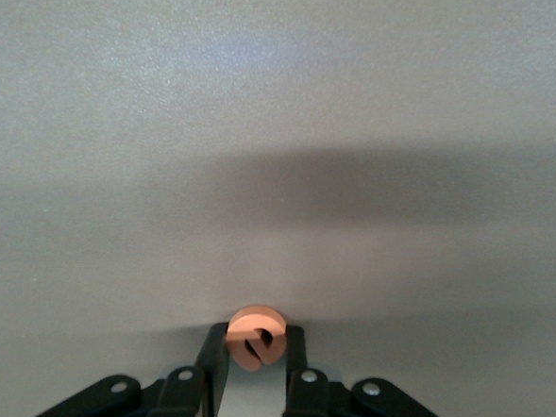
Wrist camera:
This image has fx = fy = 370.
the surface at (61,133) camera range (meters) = 0.145
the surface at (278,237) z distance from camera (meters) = 0.148
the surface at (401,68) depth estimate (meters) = 0.132
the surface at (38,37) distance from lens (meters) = 0.138
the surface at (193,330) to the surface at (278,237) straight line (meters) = 0.058
